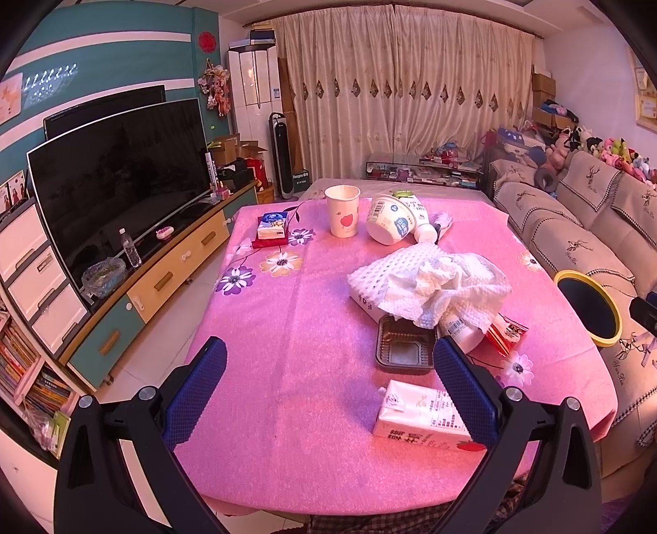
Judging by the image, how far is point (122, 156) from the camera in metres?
1.076

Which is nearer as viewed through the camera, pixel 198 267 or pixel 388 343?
pixel 388 343

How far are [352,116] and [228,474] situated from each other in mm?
3086

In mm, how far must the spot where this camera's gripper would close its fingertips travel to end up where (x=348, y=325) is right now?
186

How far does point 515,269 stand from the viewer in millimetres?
369

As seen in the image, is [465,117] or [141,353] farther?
[465,117]

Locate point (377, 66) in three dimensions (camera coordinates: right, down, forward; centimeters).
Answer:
(57.1, -227.2, 208.5)

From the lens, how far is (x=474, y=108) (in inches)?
79.34

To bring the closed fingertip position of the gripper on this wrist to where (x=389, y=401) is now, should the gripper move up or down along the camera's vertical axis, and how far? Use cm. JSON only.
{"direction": "down", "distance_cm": 7.0}

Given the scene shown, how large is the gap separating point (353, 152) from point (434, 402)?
3.006 metres

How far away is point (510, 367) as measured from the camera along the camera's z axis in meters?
0.229

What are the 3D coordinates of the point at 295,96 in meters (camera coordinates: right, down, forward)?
(-0.361, -2.042, 2.443)

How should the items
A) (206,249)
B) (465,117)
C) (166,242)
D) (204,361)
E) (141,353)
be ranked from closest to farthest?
(204,361) → (141,353) → (166,242) → (206,249) → (465,117)

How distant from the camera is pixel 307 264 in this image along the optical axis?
42.1cm

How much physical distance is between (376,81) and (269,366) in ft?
9.919

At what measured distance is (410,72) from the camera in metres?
2.023

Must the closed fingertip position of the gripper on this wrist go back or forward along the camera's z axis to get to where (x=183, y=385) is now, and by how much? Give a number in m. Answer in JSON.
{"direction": "back", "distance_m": 0.060}

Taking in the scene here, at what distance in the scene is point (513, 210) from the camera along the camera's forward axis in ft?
4.856

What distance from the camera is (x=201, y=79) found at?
1661mm

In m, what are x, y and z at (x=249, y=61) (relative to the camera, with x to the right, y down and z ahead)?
(-0.774, -2.123, 1.817)

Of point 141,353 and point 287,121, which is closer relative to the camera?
point 141,353

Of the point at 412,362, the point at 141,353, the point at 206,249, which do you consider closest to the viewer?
the point at 412,362

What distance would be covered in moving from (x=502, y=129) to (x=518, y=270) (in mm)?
2364

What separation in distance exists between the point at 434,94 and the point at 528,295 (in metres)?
2.803

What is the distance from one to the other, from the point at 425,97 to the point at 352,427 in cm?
305.0

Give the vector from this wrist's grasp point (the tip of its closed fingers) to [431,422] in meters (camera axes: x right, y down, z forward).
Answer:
(0.083, 0.084, 0.029)

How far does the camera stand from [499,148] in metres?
1.829
